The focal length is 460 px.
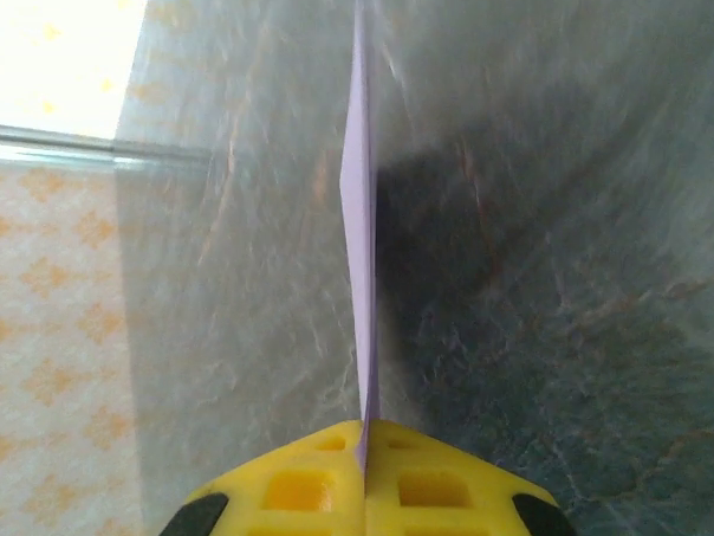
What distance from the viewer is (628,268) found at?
0.316 feet

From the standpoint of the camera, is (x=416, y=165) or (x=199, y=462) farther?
(x=199, y=462)

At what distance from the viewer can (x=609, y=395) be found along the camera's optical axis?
100 mm

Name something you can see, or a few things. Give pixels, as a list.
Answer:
- sheet [359,226]

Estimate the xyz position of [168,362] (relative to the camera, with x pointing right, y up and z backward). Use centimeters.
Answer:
(-17.9, -9.0, -44.2)

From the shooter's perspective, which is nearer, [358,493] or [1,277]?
[358,493]

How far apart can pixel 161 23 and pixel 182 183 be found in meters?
0.172

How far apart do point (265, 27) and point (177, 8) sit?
197 mm

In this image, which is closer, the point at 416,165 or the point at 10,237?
the point at 416,165

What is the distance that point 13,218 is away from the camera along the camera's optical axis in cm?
64.3

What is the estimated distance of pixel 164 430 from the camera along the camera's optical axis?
0.464m

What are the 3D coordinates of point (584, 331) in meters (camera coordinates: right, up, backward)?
(0.052, -0.015, -0.105)

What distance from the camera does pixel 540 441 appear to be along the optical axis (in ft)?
0.376

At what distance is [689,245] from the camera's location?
0.285 ft

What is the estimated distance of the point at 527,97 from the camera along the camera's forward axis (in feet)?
0.379

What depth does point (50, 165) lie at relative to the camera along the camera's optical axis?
2.249ft

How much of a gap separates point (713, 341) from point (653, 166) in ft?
0.118

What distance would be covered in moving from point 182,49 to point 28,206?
0.434 metres
